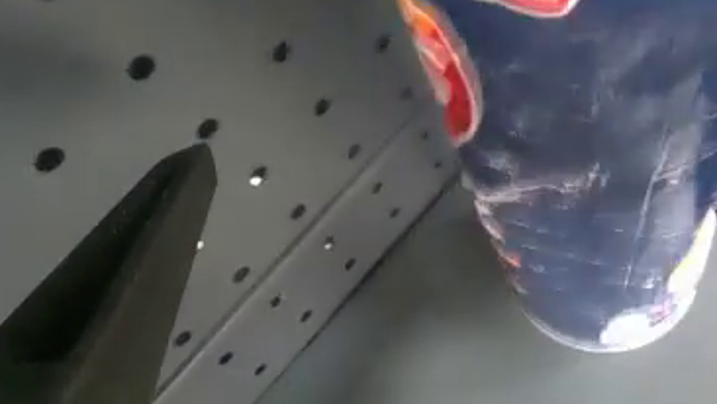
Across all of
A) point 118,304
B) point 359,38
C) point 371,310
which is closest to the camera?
point 118,304

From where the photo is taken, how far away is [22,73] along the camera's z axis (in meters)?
0.118

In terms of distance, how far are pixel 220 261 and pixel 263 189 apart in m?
0.025

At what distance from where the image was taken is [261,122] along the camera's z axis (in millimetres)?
164

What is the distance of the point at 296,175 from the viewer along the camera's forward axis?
0.610 ft

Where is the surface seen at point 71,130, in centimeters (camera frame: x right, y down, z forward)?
(-5.5, -1.4, 13.1)

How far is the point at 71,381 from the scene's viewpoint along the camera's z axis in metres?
0.079

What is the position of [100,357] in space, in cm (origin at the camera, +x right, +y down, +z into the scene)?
(-3.3, 2.0, 8.5)

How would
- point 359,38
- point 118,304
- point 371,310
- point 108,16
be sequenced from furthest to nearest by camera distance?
point 371,310
point 359,38
point 108,16
point 118,304

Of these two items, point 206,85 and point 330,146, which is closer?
point 206,85

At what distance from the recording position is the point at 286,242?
0.663 feet

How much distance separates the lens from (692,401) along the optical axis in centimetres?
20.2

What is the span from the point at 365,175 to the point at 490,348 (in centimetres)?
7.8

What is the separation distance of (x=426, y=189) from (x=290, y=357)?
0.264ft

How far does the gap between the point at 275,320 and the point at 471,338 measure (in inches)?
2.75

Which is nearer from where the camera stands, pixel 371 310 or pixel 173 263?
pixel 173 263

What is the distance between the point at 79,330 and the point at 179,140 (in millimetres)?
68

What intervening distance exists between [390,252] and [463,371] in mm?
54

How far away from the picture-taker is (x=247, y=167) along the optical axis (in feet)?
0.560

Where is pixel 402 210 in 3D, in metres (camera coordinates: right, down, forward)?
(0.017, 0.003, 0.238)

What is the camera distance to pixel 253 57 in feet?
0.494

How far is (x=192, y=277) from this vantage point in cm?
18.2

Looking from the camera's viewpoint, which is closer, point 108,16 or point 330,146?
point 108,16
